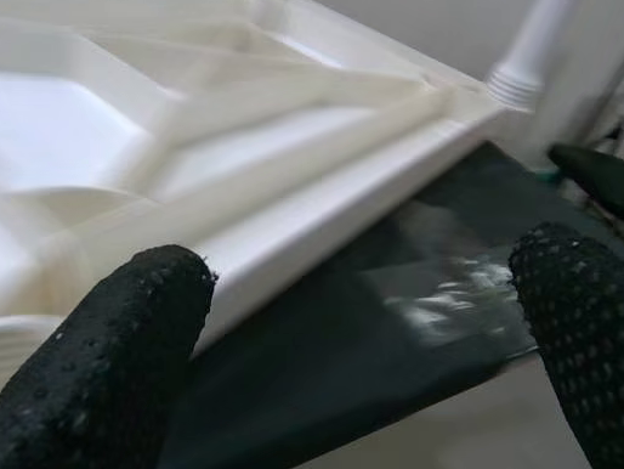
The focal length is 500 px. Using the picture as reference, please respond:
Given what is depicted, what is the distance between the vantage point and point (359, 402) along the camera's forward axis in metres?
0.226

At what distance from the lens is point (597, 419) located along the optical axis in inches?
2.80

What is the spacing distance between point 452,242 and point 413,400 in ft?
0.485

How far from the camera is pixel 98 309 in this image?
71 mm

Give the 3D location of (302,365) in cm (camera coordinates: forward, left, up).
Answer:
(23.0, 0.4, -6.0)

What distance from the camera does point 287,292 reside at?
0.260 m

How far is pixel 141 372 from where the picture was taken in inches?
2.78

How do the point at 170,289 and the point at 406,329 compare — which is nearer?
the point at 170,289

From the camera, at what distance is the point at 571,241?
0.088 metres

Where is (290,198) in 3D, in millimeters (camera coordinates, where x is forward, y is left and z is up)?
(267, 11, 20)

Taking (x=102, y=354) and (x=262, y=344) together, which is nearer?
(x=102, y=354)

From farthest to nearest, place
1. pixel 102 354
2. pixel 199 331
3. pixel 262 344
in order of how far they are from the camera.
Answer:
pixel 262 344 > pixel 199 331 > pixel 102 354

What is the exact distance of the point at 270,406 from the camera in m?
0.210

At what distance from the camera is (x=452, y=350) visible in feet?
0.879

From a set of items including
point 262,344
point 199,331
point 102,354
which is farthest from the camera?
point 262,344

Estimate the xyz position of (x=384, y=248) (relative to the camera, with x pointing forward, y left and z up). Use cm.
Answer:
(31.9, -4.7, -0.9)

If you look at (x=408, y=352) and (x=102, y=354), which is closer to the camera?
(x=102, y=354)

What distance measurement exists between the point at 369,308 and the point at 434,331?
0.128 feet

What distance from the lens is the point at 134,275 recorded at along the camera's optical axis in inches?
3.07

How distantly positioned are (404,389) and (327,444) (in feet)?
0.156

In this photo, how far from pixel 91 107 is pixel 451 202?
0.272 meters

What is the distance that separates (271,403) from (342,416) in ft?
0.109

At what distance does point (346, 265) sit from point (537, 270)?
0.667 ft
